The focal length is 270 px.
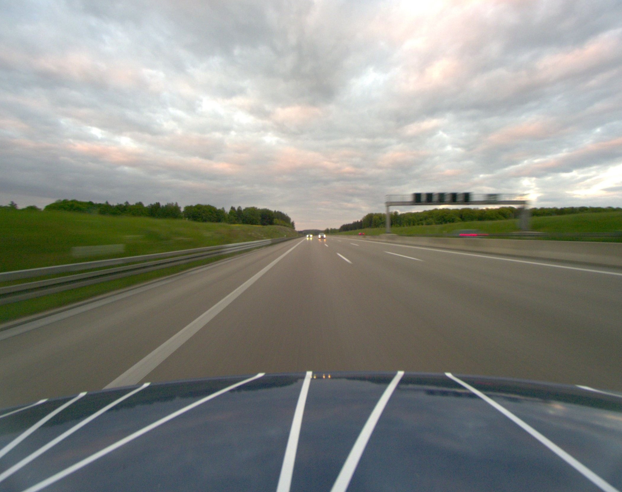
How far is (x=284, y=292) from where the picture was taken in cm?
766

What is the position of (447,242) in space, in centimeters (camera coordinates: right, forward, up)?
(1044, 2083, 25)

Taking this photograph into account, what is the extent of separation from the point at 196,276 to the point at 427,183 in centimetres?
3710

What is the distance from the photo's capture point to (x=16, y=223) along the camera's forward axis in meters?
11.0

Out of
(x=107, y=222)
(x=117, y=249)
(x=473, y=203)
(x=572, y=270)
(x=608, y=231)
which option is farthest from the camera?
(x=473, y=203)

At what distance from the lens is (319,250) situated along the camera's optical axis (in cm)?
2513

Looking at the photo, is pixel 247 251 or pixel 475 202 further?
pixel 475 202

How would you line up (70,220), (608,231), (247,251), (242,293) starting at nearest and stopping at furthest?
(242,293) → (70,220) → (247,251) → (608,231)

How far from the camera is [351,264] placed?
13.5m

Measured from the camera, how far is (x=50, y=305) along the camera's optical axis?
675 cm

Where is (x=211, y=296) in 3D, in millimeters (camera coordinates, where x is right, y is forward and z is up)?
(-2740, 7464, -1385)

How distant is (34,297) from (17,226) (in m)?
8.95

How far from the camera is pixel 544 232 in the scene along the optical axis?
3319cm

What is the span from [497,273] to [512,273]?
0.45m

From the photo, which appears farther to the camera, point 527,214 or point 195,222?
point 527,214

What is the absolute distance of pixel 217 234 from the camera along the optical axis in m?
29.8

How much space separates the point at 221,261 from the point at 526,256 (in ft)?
52.9

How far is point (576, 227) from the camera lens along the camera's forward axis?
3421cm

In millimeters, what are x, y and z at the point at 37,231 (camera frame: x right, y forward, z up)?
(-11580, 11395, 606)

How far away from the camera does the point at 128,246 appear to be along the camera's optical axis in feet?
46.3

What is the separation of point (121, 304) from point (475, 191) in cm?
4376

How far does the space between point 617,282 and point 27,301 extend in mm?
14038
